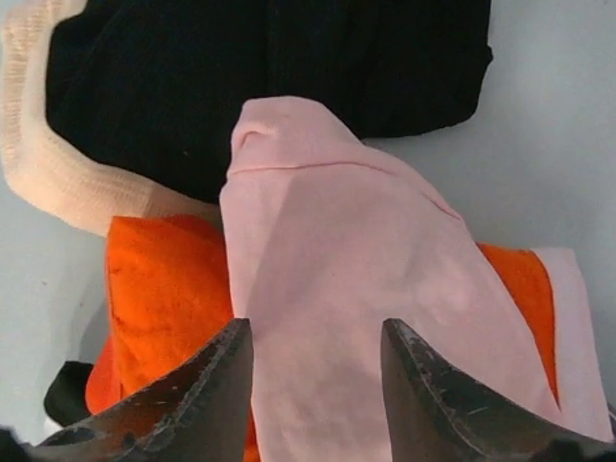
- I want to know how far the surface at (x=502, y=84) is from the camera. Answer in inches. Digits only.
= 8.6
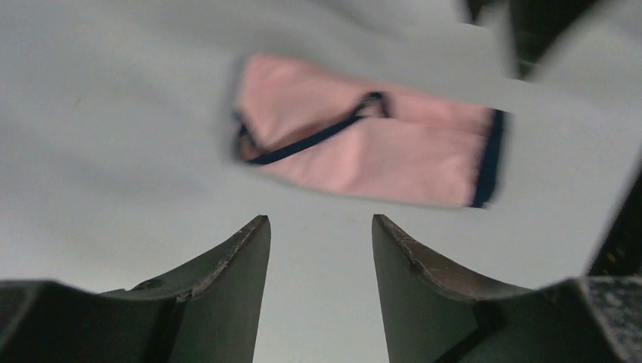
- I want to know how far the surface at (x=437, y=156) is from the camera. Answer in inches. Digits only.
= 10.8
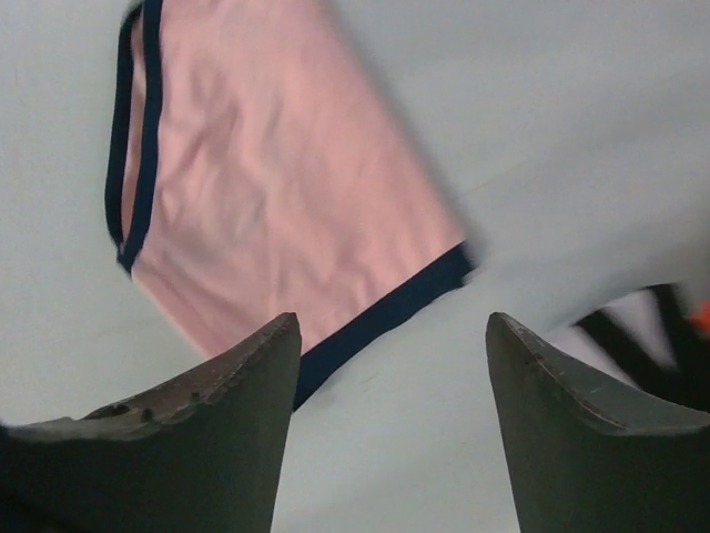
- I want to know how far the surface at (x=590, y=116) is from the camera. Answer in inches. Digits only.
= 10.7
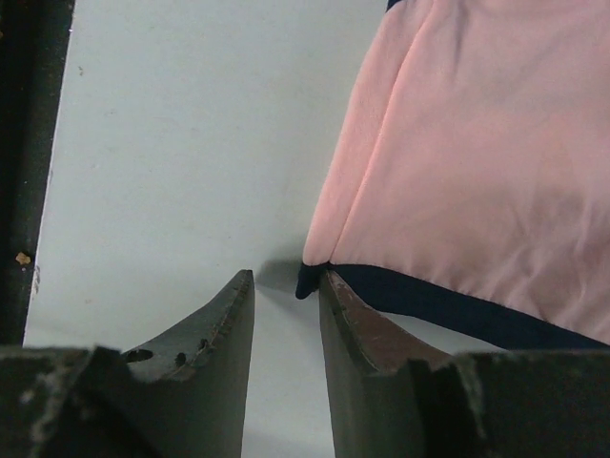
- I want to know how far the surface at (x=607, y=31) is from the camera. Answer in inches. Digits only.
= 5.6
